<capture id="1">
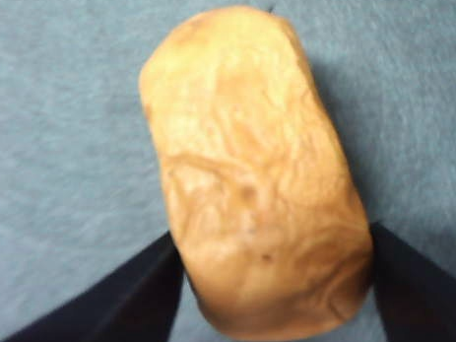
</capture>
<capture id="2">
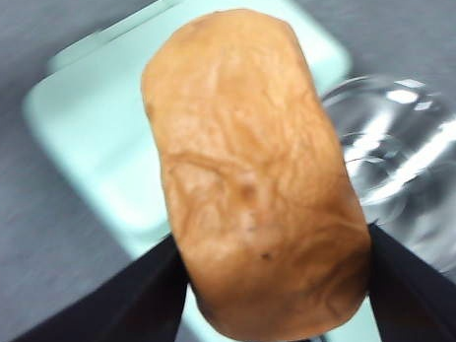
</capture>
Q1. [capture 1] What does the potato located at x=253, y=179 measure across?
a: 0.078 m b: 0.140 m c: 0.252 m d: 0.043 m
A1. d

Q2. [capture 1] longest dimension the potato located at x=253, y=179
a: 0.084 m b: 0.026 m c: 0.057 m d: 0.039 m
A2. a

